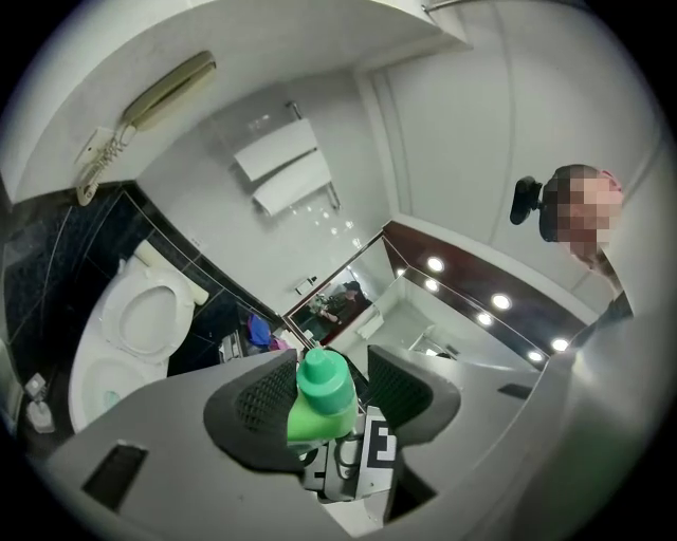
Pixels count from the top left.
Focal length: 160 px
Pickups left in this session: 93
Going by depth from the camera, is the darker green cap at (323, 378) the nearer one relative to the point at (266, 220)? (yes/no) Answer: Yes
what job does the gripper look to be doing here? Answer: Handling a green bottle
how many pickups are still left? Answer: There are 93 pickups left in this session.
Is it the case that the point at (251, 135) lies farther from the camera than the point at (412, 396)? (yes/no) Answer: Yes
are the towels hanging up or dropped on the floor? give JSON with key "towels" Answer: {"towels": "hanging"}
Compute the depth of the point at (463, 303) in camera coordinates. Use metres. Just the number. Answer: 0.981
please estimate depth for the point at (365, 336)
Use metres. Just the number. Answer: 2.087
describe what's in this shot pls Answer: A fisheye view of a bathroom with a toilet, white towels on a rack, a wall phone and a mirror, while a gripper holds a green bottle and a person with a blurred face is at the right.
